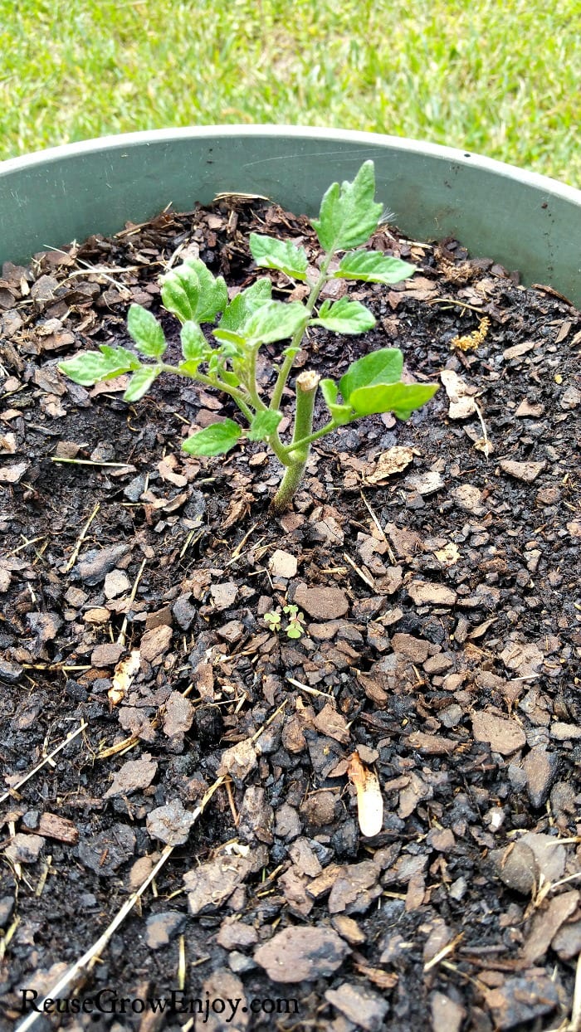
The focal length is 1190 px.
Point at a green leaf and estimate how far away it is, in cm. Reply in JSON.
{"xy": [349, 211], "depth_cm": 37.5}
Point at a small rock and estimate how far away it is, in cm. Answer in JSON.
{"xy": [301, 954], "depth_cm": 35.5}
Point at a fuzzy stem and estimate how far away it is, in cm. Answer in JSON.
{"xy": [300, 335], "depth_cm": 38.0}
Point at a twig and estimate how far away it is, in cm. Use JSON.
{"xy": [130, 604], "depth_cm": 44.7}
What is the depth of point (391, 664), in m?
0.42
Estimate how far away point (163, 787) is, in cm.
40.0
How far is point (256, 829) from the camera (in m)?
0.39
